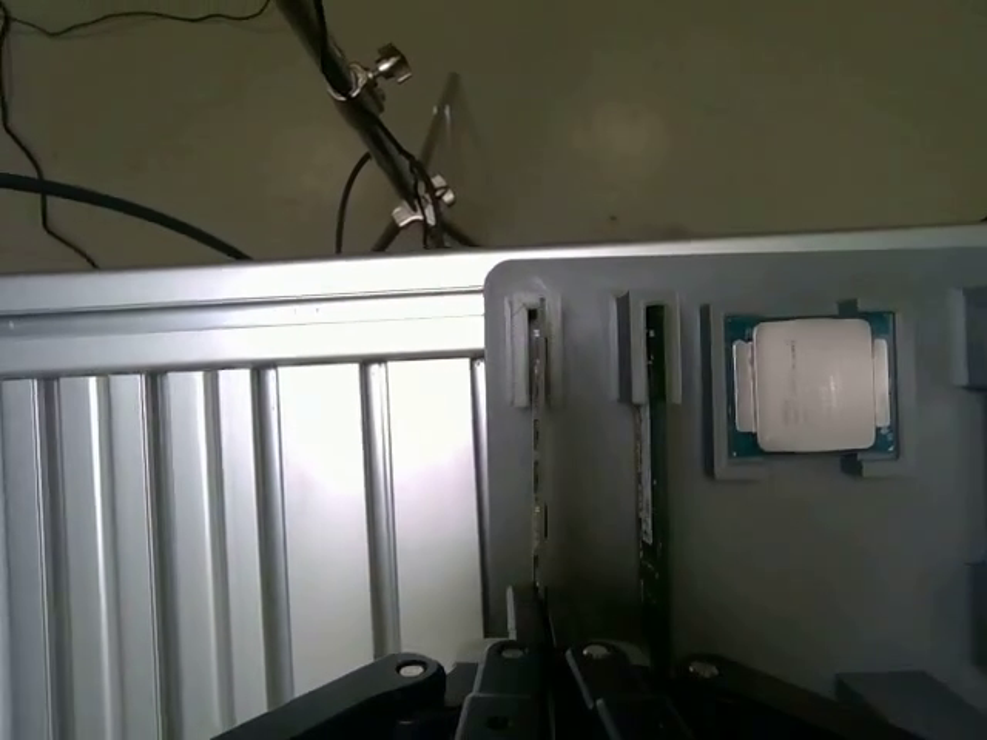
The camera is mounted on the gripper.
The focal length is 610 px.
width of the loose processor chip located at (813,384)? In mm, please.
53 mm

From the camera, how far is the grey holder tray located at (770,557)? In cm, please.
20.5 cm

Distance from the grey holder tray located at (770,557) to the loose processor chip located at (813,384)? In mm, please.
61 mm

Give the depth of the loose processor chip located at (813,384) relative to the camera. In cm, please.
19.2 cm

